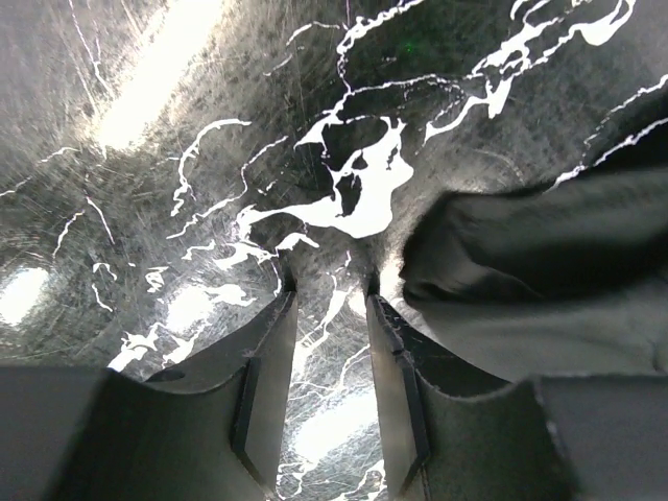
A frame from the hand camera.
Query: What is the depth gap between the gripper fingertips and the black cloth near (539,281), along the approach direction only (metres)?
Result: 0.006
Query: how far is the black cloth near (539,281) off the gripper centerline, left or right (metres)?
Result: right by 0.076
